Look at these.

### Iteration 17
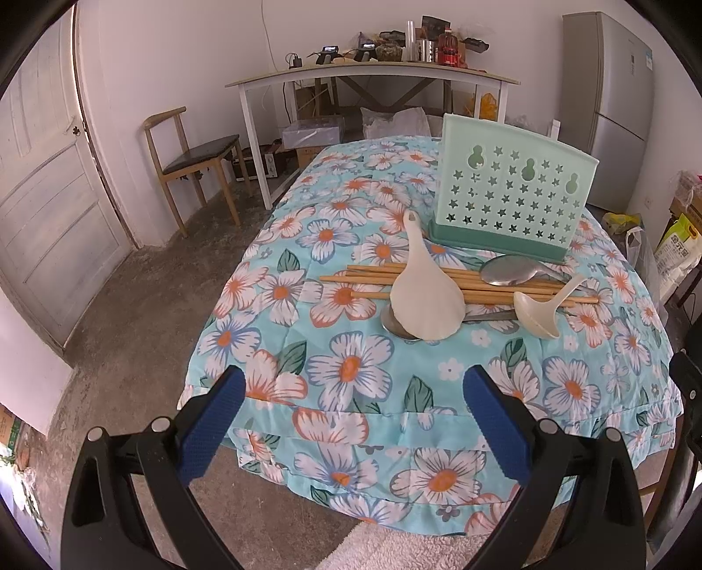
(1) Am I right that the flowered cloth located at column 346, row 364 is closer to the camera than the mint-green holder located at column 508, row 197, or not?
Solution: Yes
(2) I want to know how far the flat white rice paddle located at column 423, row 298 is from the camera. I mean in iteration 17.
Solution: 8.8 in

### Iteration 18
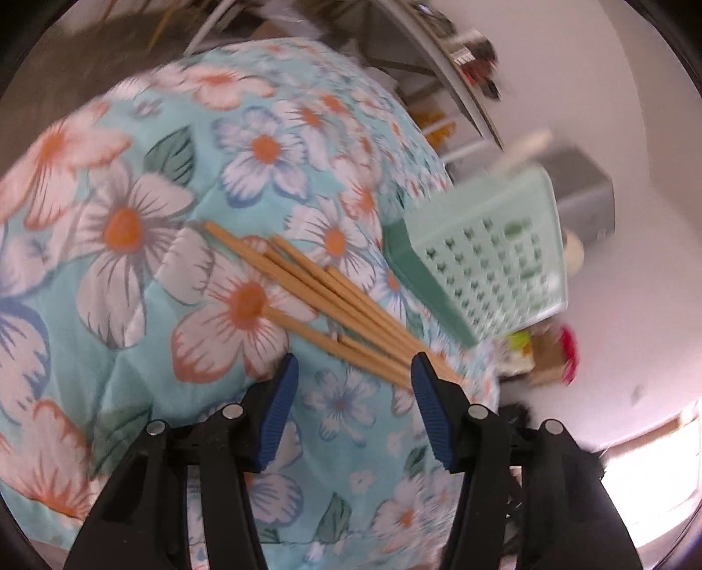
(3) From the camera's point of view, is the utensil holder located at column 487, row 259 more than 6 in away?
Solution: Yes

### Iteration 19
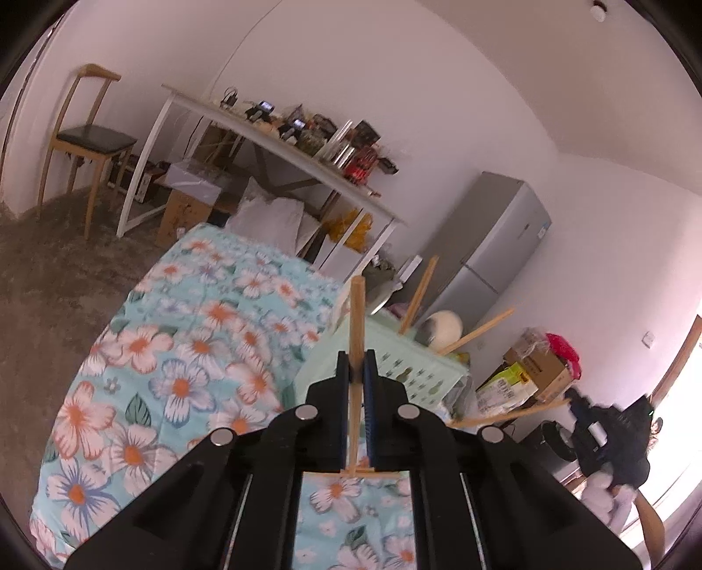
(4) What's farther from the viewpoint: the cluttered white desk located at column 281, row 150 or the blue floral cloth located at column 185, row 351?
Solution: The cluttered white desk

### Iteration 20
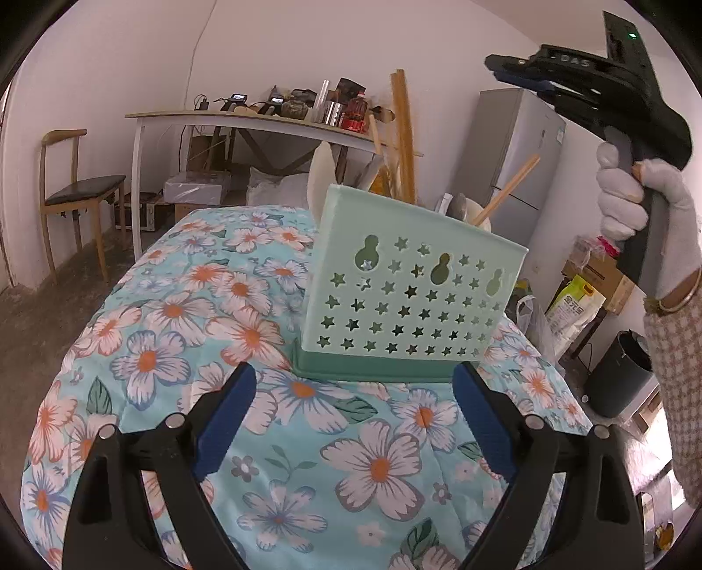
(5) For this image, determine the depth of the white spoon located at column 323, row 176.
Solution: 6.9 in
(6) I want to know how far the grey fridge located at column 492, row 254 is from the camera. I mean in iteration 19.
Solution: 77.4 in
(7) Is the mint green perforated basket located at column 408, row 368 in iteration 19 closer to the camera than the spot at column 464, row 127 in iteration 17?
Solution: No
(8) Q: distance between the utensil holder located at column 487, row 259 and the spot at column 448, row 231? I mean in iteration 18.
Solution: 1.8 in
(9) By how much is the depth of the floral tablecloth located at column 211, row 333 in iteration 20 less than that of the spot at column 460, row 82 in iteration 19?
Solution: 61.5 in
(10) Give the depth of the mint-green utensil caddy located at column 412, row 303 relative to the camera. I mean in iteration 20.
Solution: 7.7 in
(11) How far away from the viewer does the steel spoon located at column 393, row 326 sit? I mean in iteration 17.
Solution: 8.3 in
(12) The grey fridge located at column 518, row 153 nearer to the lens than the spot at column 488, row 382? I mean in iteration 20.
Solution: No
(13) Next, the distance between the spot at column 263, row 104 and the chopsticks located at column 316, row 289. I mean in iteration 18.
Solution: 4.6 in
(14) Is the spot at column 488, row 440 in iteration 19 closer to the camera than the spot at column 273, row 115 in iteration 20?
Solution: Yes
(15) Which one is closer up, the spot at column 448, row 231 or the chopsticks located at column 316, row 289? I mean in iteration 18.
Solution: The chopsticks located at column 316, row 289
